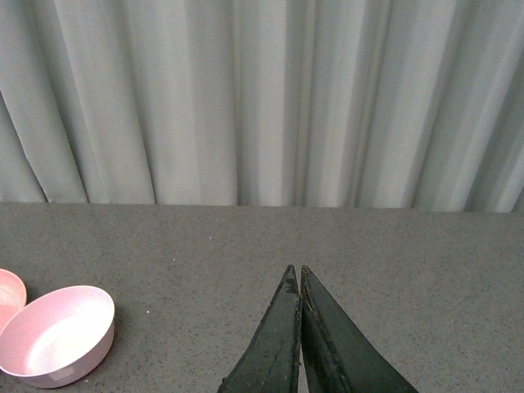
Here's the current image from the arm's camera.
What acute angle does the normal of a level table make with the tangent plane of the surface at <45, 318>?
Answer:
25°.
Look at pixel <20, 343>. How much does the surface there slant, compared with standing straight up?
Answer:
28°.
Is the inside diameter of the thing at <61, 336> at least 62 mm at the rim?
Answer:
Yep.
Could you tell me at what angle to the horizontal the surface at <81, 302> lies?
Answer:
66°.
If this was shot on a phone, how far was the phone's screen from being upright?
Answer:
30°.
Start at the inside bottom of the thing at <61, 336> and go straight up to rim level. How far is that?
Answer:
43 mm.
